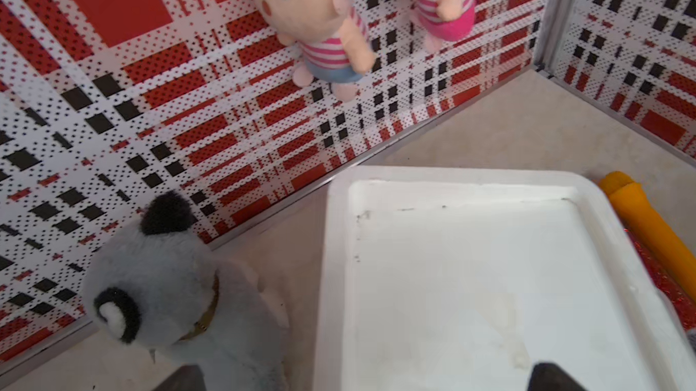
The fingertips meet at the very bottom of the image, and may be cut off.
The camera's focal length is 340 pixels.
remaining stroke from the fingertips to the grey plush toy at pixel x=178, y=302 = 17.7 centimeters.
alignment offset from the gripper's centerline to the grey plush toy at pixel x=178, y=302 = 17.4 centimeters left; 14.5 centimeters down.
